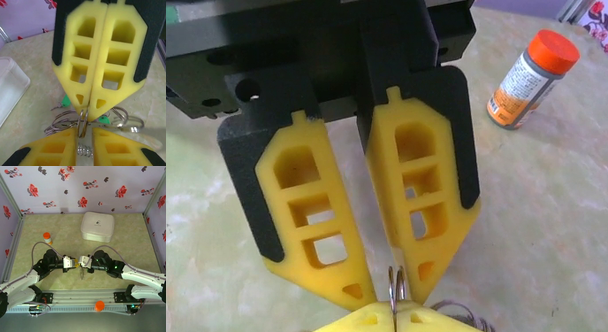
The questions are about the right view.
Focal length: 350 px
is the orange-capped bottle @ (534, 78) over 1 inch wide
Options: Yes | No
Yes
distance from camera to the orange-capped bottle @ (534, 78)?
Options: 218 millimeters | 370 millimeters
370 millimeters
